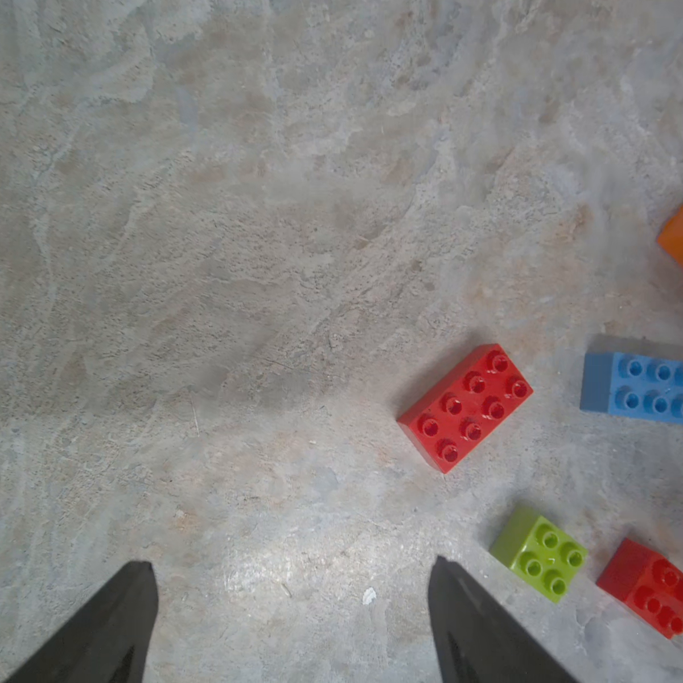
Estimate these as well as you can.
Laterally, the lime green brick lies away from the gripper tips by 5 inches to the right.
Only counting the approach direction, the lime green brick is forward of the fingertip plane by 3 inches.
